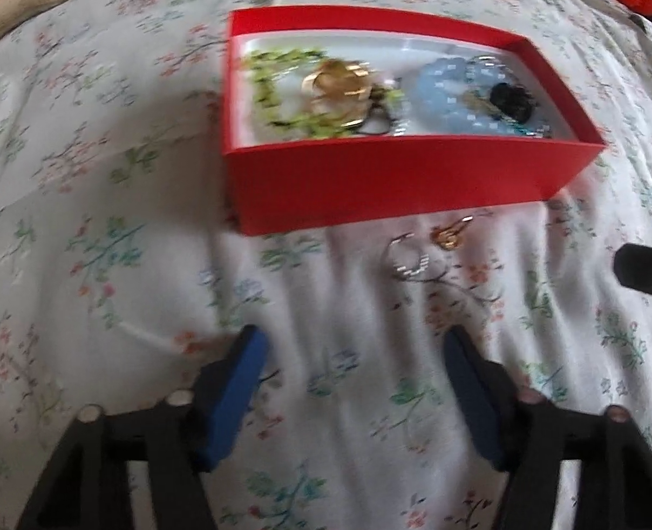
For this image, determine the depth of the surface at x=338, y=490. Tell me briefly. Approximately 107 mm.
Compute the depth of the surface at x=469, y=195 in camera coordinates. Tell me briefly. Looks like 142 mm.
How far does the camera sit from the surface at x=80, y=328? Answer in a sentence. That's 115 mm.
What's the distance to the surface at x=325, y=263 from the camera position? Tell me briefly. Estimated at 140 mm.
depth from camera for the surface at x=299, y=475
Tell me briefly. Depth: 108 mm.
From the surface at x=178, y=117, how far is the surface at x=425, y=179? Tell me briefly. Close to 128 mm.
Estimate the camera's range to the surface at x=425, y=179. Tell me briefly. Maybe 123 mm.
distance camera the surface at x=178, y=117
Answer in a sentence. It's roughly 151 mm from the lens.
